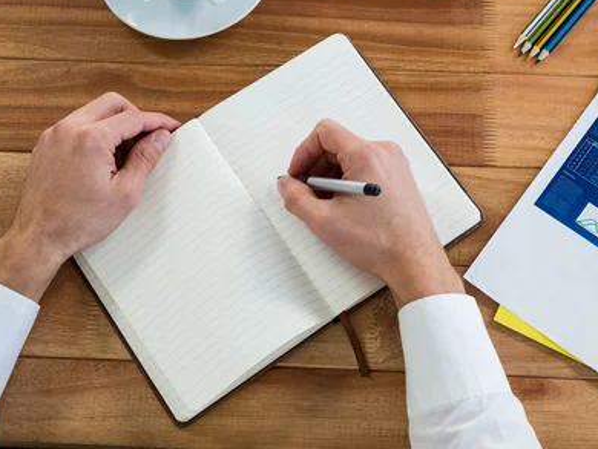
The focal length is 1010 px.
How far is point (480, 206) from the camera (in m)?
0.837
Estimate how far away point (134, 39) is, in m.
0.865
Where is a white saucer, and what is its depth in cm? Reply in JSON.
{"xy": [174, 8], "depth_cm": 84.4}
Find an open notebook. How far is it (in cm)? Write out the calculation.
Pixel: (241, 232)
Opposite edges: (140, 360), (379, 81)
Apparent span = sqrt((379 - 140)^2 + (360 - 81)^2) = 367 px
Real span ≈ 29.0 cm
Distance from the camera = focal length * real span / apparent span = 1010 * 29.0 / 367 = 79.8 cm
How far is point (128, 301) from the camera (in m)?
0.789
